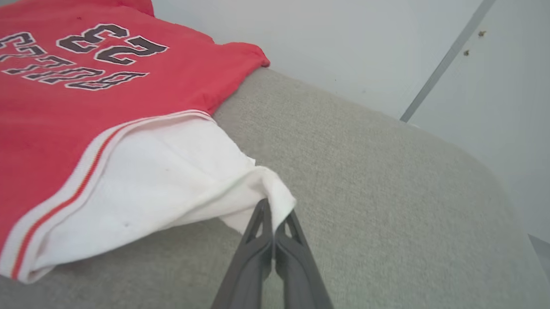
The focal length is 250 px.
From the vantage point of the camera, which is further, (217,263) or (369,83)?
(369,83)

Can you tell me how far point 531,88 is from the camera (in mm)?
479

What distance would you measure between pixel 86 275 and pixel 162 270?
0.04 m

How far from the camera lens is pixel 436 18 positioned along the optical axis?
42.7 centimetres

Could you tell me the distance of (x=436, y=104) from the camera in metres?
0.54

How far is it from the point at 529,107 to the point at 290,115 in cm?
55.8

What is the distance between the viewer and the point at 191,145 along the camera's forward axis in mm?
171

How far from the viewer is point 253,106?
0.27 m

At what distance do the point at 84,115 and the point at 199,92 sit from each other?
10.4cm

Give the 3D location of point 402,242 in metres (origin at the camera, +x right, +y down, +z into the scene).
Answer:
(0.106, 0.074, 0.204)

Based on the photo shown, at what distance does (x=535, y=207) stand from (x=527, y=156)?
207mm

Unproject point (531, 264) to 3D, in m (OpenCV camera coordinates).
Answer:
(0.260, 0.112, 0.239)

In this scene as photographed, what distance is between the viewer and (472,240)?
0.23 meters

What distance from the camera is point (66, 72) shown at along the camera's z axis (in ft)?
0.76

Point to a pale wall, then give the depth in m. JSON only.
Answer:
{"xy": [350, 43], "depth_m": 0.483}

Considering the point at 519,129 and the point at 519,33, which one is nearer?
the point at 519,33

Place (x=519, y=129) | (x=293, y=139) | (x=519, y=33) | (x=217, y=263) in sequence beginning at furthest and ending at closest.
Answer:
(x=519, y=129) > (x=519, y=33) > (x=293, y=139) > (x=217, y=263)

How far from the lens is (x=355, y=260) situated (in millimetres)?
181
